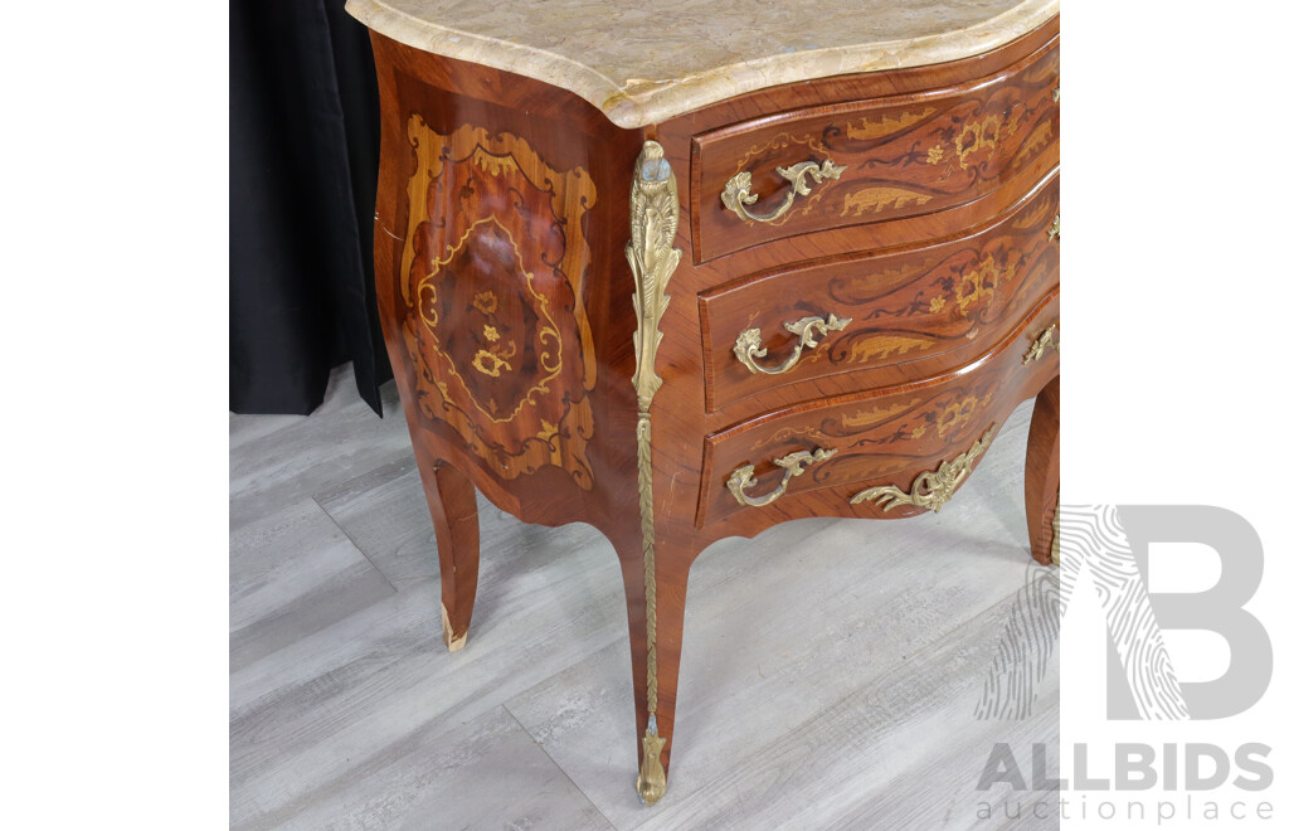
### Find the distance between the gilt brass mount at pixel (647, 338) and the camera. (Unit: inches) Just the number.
64.7

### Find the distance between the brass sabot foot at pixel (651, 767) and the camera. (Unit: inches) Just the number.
79.1

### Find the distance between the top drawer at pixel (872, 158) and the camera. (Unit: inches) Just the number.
66.1

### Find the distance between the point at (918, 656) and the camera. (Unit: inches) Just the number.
88.3

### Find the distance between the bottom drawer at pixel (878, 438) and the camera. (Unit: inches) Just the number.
74.0

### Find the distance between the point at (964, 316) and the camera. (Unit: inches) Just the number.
72.0

